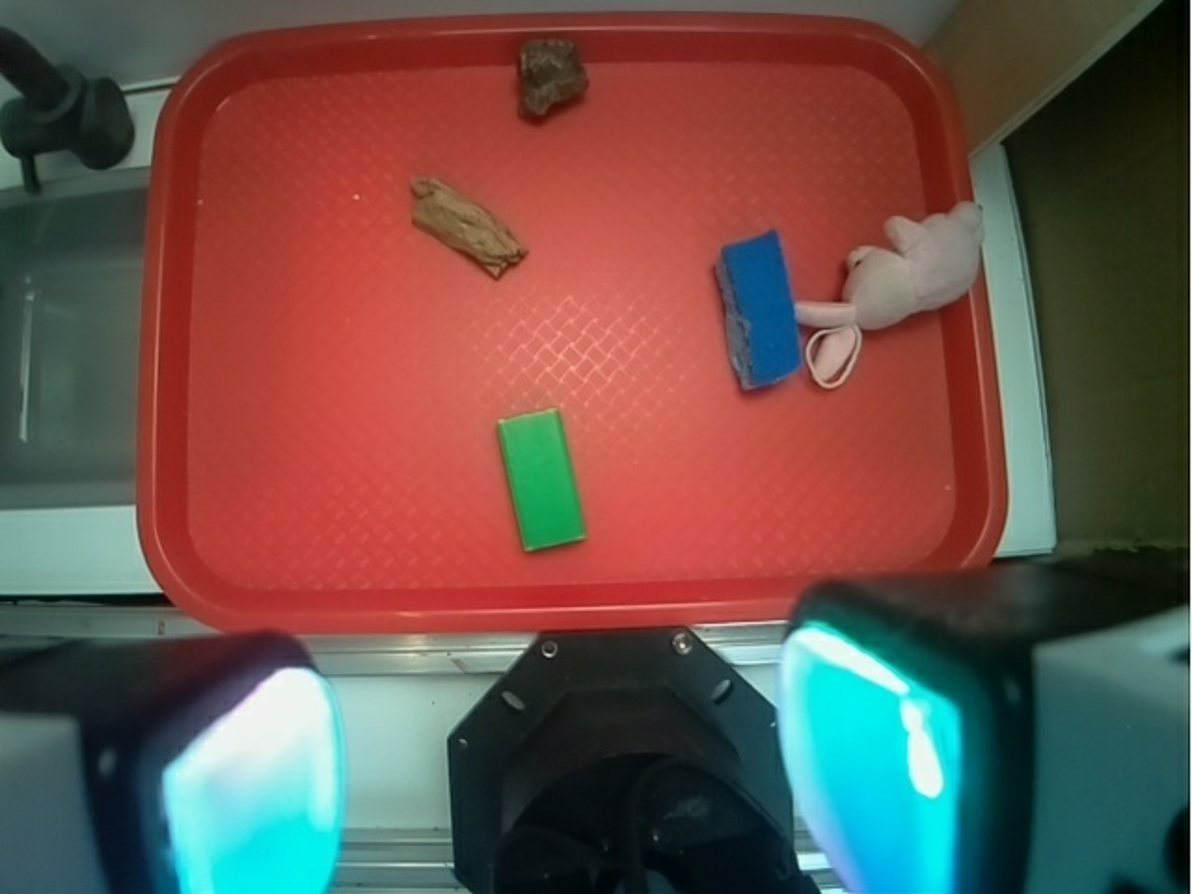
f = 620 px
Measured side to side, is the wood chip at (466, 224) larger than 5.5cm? no
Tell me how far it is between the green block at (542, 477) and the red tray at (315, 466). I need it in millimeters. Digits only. 109
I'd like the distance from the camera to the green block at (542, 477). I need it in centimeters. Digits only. 28.9
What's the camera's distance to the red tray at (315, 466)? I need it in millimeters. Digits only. 291
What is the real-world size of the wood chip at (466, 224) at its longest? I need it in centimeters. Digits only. 6.4
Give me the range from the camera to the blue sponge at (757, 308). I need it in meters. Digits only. 0.291
